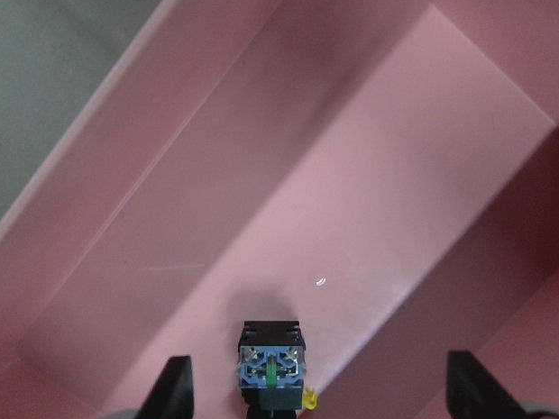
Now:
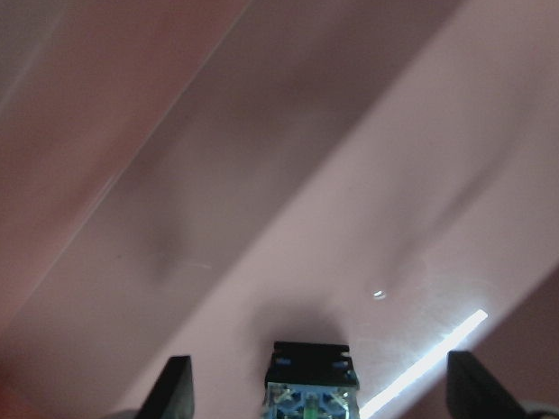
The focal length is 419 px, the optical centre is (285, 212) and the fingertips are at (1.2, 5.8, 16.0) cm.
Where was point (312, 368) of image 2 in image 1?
[271, 336]
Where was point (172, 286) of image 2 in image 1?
[166, 282]
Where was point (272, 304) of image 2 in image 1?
[242, 291]
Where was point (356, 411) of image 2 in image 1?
[303, 364]
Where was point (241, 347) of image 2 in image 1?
[219, 324]
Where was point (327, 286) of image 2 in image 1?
[282, 277]
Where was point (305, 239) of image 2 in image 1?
[264, 243]
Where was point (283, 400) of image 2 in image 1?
[251, 359]
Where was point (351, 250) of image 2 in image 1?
[298, 251]
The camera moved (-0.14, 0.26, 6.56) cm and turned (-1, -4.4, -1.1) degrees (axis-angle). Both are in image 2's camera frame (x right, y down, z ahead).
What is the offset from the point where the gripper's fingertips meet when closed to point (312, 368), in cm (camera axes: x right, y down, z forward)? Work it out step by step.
Match in image 1: (271, 336)
Lens distortion: small
With the camera's turn undone = (271, 336) rotated by (1, 4.4, 1.1) degrees = (301, 328)
Shift in y = 328 - 368 = -40 px
Pixels from centre = 328 - 212 = 116 px
Depth = (focal length * move down - pixels from centre * move ahead) / shift = (419 * 0.26 - 116 * 6.56) / (-40) = (108.94 - 760.96) / (-40) = -652.02 / (-40) = 16.3 cm
Right of the camera = (x - centre x) * depth / focal length = (312 - 285) * 16.3 / 419 = 1.1 cm
Down from the camera = (y - centre y) * depth / focal length = (368 - 212) * 16.3 / 419 = 6.1 cm
From the fingertips = (right, down, depth) - fingertips = (1.1, 6.1, 16.3) - (1.2, 5.8, 16.0) = (-0.1, 0.3, 0.3) cm
Would the fingertips close on that exact spot? yes
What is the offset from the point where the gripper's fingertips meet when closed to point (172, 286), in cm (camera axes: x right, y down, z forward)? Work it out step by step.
Match in image 1: (166, 282)
Lens distortion: small
With the camera's turn undone = (166, 282) rotated by (1, 4.4, 1.1) degrees = (199, 271)
Shift in x = 199 - 172 = 27 px
Pixels from centre = 199 - 285 = -86 px
Depth = (focal length * move right - pixels from centre * move ahead) / shift = (419 * (-0.14) - (-86) * 6.56) / 27 = (-58.66 - (-564.16)) / 27 = 505.5 / 27 = 18.7 cm
Right of the camera = (x - centre x) * depth / focal length = (172 - 285) * 18.7 / 419 = -5.0 cm
Down from the camera = (y - centre y) * depth / focal length = (286 - 212) * 18.7 / 419 = 3.3 cm
From the fingertips = (right, down, depth) - fingertips = (-5.0, 3.3, 18.7) - (1.2, 5.8, 16.0) = (-6.2, -2.5, 2.7) cm
Would the fingertips close on that exact spot? no
